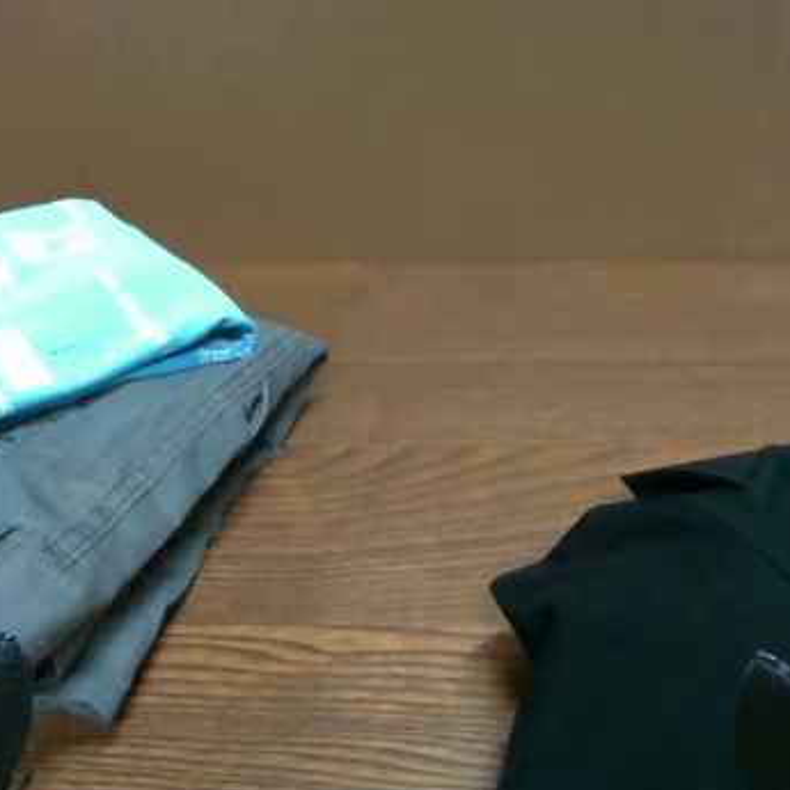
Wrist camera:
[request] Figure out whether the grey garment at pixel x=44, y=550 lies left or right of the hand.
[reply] Left.
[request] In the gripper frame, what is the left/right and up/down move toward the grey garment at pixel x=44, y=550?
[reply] Left 0.112 m / down 0.074 m.
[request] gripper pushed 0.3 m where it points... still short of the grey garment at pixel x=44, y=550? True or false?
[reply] False.
